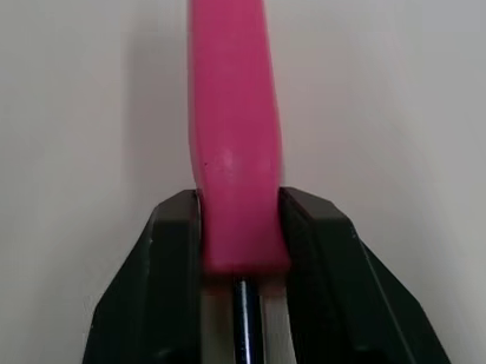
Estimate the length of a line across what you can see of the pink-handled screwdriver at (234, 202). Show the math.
Real size: about 1.5 cm
Endpoints: (202, 205), (278, 200)
Size in the image = sqrt((278 - 202)^2 + (205 - 200)^2) = 76 px
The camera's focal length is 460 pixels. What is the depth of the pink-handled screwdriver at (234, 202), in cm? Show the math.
Depth = focal length * real size / size in the image = 460 * 1.5 / 76 = 9.1 cm
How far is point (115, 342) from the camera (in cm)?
6.0
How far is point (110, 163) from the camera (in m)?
0.12
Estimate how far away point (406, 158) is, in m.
0.12
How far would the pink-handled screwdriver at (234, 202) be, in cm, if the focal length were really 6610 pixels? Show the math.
Depth = focal length * real size / size in the image = 6610 * 1.5 / 76 = 130.5 cm
